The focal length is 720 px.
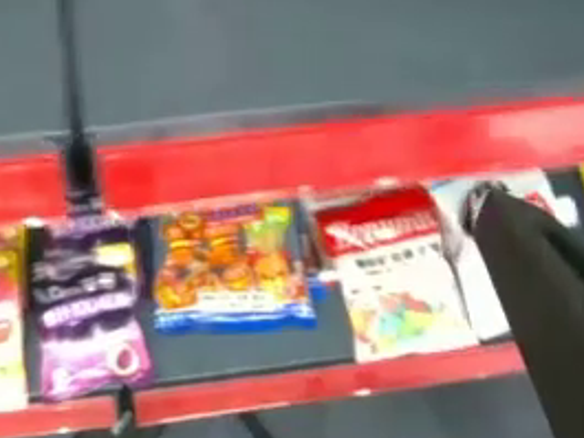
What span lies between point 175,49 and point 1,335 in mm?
420

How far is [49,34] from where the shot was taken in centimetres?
37.4

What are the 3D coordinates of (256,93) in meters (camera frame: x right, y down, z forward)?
(-0.019, -0.062, 0.366)

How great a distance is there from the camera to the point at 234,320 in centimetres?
70.7

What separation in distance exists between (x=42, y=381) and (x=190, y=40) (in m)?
0.420

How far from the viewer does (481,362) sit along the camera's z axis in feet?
2.543

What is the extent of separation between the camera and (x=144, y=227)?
2.471ft

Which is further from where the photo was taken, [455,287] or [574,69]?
[455,287]

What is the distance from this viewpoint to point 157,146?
1.145 ft

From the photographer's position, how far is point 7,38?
370 mm

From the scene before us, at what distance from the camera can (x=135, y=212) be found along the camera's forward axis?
36.1 cm

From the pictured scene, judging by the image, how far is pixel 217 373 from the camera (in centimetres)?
70.1

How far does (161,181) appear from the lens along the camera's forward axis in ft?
1.171

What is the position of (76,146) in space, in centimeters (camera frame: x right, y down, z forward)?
(-10.7, -3.6, 34.6)

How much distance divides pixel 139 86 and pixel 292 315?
0.400 meters

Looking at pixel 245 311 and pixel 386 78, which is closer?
pixel 386 78

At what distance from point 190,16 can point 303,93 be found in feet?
0.260

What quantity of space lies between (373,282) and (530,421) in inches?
20.71

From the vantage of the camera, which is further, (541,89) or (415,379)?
(415,379)

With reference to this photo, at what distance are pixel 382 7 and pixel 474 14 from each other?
4.8 centimetres

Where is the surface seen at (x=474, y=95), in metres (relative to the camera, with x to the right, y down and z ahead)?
(0.088, -0.060, 0.384)
